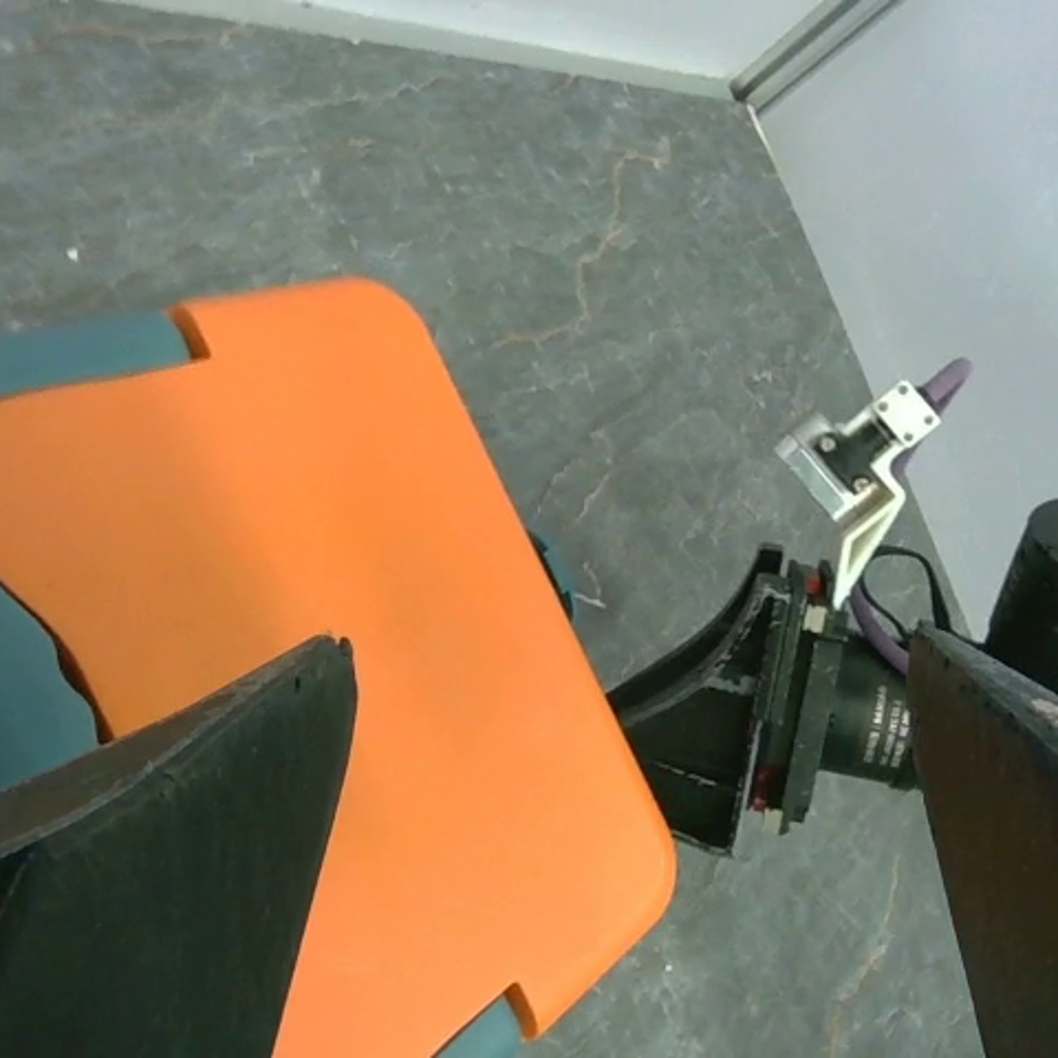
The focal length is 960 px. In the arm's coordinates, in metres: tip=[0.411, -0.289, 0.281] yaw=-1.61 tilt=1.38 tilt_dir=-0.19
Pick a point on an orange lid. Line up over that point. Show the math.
Orange lid: at (230, 505)
Where the gripper would land: (159, 839)
Gap right in the image ≈ -0.036 m, ignoring height (the point only appears right of the landing spot because of the viewpoint)
Gap up in the image ≈ 0.058 m
Image right, in the arm's axes = (cos(yaw), sin(yaw)) = (cos(-1.61), sin(-1.61)) = (-0.039, -0.999)
Image up, in the arm's axes = (-sin(yaw), cos(yaw)) = (0.999, -0.039)
Move = gap right × image right + gap up × image up = -0.036 × (-0.039, -0.999) + 0.058 × (0.999, -0.039) = (0.059, 0.034) m
Goal = tip + move = (0.411, -0.289) + (0.059, 0.034) = (0.470, -0.255) m
Distance to move = √(0.059² + 0.034²) = 0.068 m
Already lined up (within 0.02 m)? 0.068 ≥ 0.02, so no
